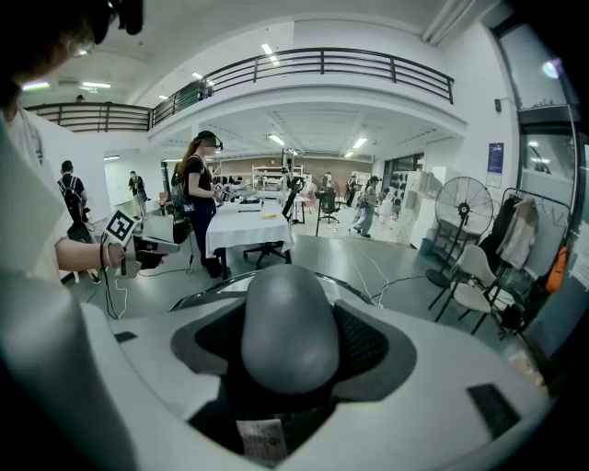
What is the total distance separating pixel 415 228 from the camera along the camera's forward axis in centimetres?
238.3

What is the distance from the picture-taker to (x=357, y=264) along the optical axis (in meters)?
1.862

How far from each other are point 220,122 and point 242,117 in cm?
73.8

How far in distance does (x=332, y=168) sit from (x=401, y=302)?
5601mm

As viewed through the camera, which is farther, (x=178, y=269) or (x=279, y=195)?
(x=279, y=195)

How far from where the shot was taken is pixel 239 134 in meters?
4.024

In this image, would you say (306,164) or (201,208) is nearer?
(201,208)

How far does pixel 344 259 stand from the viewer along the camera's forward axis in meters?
1.973

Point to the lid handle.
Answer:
(286, 326)

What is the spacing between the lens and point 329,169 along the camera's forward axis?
18.227ft

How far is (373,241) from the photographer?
8.629ft

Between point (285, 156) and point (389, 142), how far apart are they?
388.4 cm

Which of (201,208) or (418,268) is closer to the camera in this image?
(201,208)

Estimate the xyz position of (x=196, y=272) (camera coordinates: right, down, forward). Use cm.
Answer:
(-124.7, 51.9, 158.0)

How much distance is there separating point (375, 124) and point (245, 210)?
3.710m

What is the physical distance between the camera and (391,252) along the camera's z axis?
2191 millimetres

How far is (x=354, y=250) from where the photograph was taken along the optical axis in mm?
2237

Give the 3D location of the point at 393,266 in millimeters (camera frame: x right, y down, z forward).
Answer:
(1522, 497, 1786)
